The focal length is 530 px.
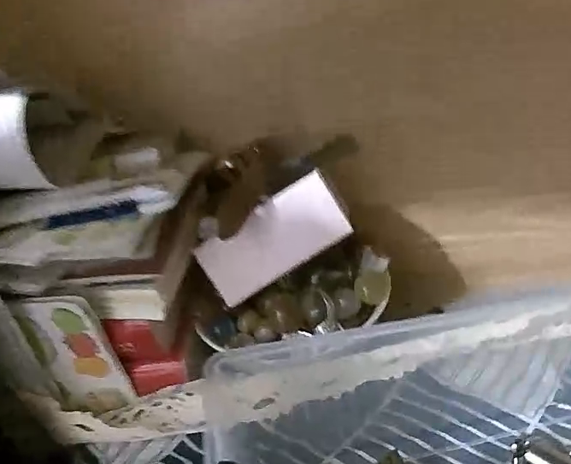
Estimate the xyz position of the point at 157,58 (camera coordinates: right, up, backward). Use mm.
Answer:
(-74, 97, -278)

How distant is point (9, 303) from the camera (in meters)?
0.209

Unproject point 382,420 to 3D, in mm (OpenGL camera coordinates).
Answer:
(46, -93, -244)

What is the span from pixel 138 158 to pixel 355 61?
4.84 inches

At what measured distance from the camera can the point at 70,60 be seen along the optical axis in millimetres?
277

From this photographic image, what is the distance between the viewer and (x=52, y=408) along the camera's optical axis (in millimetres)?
236

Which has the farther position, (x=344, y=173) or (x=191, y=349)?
(x=344, y=173)

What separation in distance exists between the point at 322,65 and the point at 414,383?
178 millimetres

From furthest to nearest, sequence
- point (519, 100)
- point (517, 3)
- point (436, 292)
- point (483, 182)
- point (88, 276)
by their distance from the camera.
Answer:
1. point (436, 292)
2. point (483, 182)
3. point (519, 100)
4. point (517, 3)
5. point (88, 276)

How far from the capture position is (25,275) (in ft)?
0.663

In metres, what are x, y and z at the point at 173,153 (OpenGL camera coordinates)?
(-0.059, 0.042, -0.269)

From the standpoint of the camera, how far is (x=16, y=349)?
0.216 meters

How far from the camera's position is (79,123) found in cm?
27.7

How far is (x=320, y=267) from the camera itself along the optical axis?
10.67 inches

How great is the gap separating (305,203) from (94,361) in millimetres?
124

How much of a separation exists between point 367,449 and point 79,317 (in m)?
0.147

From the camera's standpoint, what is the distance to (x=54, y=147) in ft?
0.801

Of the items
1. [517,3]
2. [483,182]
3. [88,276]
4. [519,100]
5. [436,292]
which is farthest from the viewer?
[436,292]

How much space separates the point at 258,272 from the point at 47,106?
0.439 ft

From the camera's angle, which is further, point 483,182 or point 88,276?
point 483,182

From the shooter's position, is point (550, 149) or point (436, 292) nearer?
point (550, 149)

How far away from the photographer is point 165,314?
235 mm

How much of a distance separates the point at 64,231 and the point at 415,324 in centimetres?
14.7
